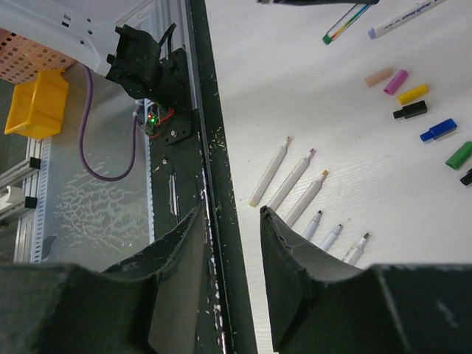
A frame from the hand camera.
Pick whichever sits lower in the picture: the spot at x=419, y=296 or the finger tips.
the spot at x=419, y=296
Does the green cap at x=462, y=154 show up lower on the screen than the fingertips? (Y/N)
N
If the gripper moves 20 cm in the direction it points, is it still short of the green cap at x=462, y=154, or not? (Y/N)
N
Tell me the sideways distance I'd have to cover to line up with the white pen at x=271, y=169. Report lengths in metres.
right 0.052 m
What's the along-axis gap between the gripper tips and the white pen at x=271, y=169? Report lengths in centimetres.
approximately 18.6 cm
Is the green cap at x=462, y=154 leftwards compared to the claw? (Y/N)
N
